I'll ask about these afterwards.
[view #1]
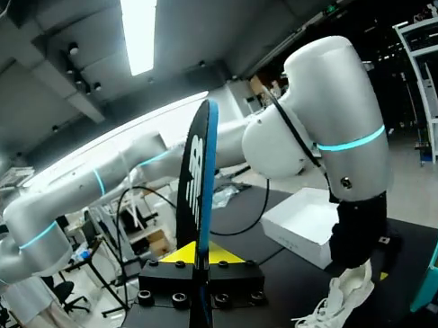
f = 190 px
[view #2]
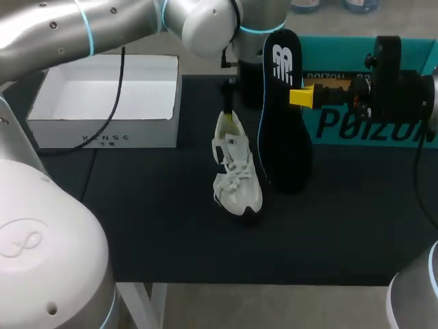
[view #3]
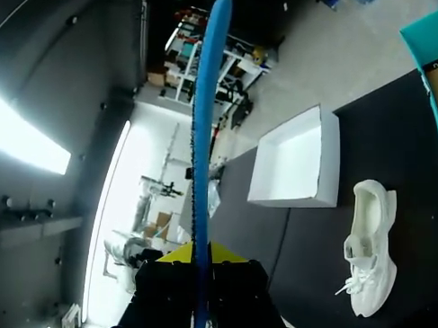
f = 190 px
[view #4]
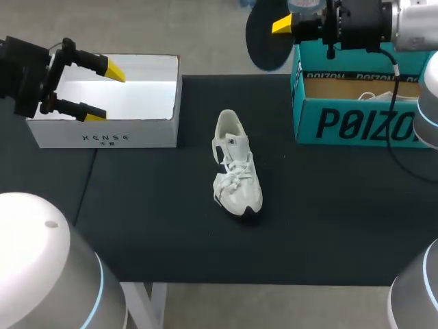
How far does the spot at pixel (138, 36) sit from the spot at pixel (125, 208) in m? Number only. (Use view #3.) 4.14
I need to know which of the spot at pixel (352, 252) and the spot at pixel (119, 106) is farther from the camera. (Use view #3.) spot at pixel (119, 106)
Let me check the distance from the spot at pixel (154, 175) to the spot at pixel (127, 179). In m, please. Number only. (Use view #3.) 0.72
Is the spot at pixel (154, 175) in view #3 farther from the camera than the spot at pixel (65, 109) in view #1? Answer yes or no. Yes
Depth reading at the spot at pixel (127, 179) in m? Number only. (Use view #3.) 4.48
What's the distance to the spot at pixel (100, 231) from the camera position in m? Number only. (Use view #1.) 1.66
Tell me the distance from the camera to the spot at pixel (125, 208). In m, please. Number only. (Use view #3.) 4.33
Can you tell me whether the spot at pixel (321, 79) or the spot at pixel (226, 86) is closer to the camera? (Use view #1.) spot at pixel (321, 79)
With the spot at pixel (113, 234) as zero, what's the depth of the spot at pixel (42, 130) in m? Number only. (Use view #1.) 1.40
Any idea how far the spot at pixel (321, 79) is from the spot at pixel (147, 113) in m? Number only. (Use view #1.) 5.09
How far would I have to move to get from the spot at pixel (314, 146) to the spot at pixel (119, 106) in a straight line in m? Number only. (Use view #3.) 5.34
